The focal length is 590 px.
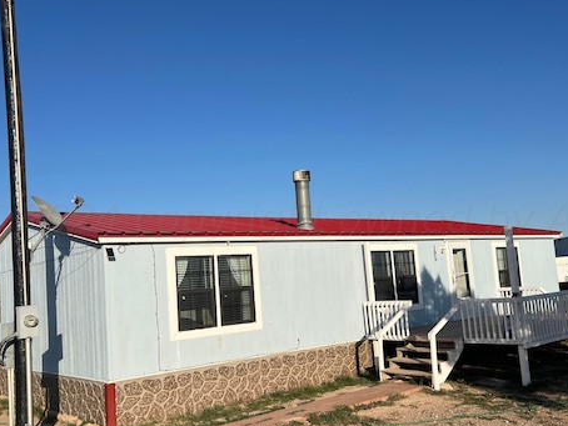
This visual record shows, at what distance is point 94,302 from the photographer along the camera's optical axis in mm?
9353

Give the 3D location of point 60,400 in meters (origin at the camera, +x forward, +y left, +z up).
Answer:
(10.21, 3.82, -3.22)

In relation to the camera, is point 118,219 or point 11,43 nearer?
point 11,43

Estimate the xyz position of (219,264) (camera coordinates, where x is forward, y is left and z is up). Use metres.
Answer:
(10.28, 1.11, -0.89)

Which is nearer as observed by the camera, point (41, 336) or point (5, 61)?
point (5, 61)

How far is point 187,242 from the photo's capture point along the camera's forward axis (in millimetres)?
9926

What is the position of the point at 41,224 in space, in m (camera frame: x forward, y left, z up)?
(10.25, 4.13, -0.20)

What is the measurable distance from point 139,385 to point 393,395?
4.13 metres

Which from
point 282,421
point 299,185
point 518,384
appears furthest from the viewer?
point 299,185

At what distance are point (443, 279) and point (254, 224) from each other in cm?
470

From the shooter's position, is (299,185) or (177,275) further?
(299,185)

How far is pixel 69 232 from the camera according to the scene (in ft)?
31.7

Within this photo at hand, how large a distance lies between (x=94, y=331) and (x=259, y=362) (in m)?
2.89

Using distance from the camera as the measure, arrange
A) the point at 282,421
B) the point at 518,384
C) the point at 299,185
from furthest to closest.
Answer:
the point at 299,185 > the point at 518,384 > the point at 282,421

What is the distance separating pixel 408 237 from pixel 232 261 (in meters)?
4.47

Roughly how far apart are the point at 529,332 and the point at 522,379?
2.68 ft

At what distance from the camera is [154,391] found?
922 cm

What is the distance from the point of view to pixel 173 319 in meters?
9.58

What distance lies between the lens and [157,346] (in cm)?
939

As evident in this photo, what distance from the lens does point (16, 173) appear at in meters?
8.53

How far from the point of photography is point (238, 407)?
9.74m

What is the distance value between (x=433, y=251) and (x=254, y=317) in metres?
5.06

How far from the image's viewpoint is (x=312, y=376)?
441 inches
